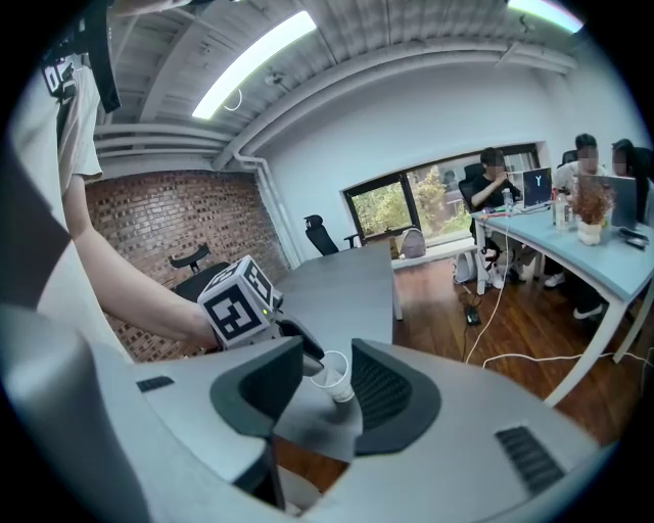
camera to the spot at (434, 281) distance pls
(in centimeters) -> 153.8 centimeters
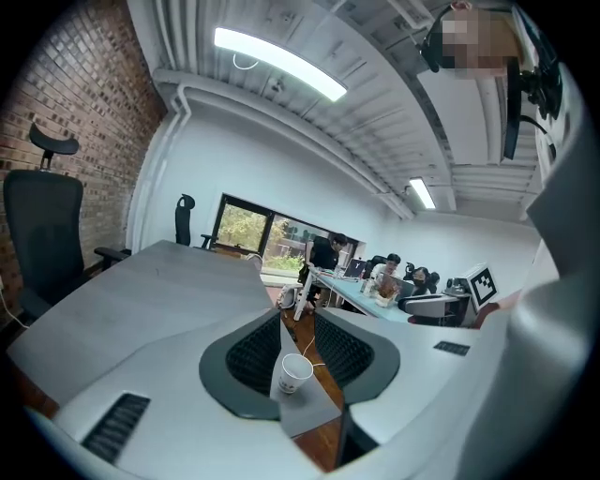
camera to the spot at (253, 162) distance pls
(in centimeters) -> 202.6 centimeters
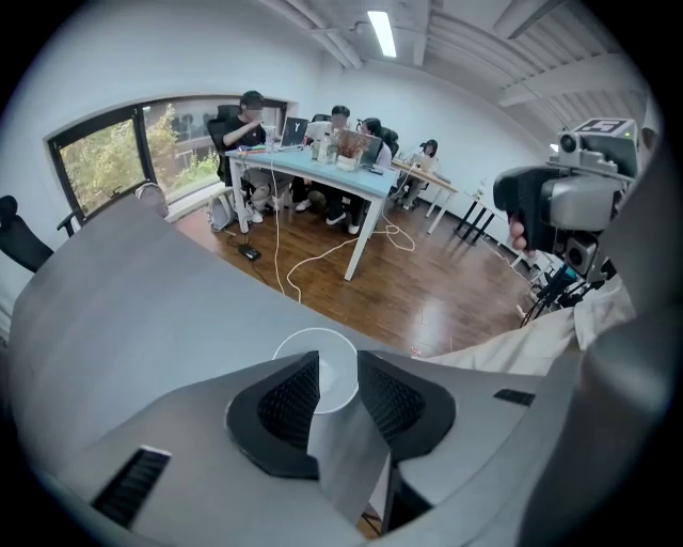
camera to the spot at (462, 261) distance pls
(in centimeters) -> 201.5 centimeters
